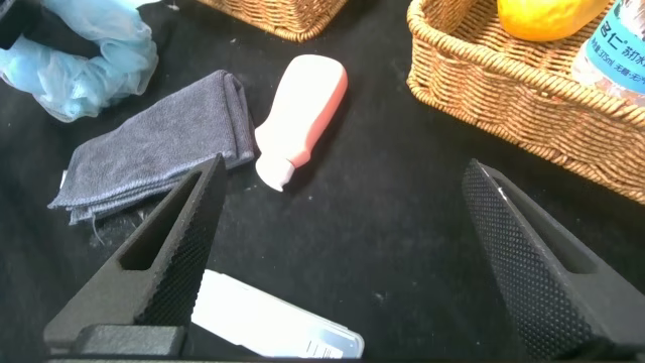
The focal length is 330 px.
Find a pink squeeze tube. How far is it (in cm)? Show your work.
Position in the image: (312, 87)
Opposite edges: (264, 181), (327, 57)
Apparent span = √((327 - 264)² + (181 - 57)²) = 139 px
Physical span ≈ 11.5 cm
Depth = focal length × physical span / apparent span = 330 × 11.5 / 139 = 27.3 cm
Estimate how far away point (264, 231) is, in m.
0.253
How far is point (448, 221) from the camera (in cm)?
22.2
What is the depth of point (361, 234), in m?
0.233
